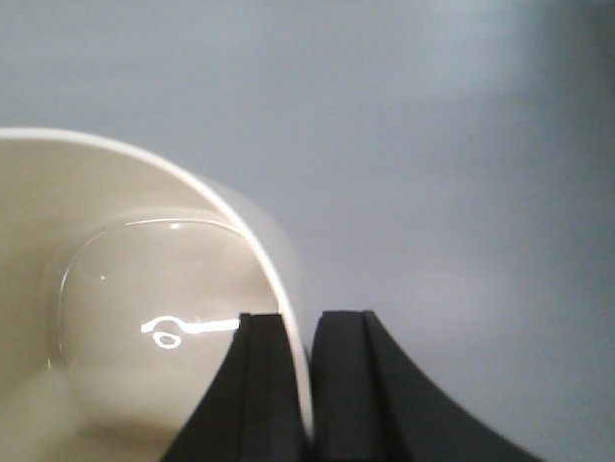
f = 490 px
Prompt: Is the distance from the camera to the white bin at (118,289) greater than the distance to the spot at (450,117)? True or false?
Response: False.

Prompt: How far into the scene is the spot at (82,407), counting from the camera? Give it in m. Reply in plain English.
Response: The spot at (82,407) has a depth from the camera of 0.172 m.

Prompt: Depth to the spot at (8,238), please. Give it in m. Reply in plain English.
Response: Relative to the camera, the spot at (8,238) sits at a depth of 0.152 m.

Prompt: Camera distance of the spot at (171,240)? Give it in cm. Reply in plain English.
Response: Along the camera's viewing axis, the spot at (171,240) is 16.7 cm out.

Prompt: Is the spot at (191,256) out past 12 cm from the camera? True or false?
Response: True.

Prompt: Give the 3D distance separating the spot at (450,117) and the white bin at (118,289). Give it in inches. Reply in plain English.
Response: The 3D distance between the spot at (450,117) and the white bin at (118,289) comes to 52.9 in.

